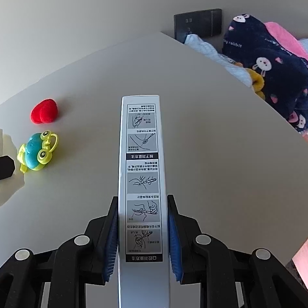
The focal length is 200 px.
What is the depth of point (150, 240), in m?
0.093
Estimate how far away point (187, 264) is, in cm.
6.6
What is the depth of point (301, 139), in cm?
22.4
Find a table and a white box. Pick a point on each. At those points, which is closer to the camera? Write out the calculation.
Table: at (224, 146), depth ≈ 23.5 cm
White box: at (141, 194), depth ≈ 10.3 cm
Depths: 10.3 < 23.5
Answer: white box
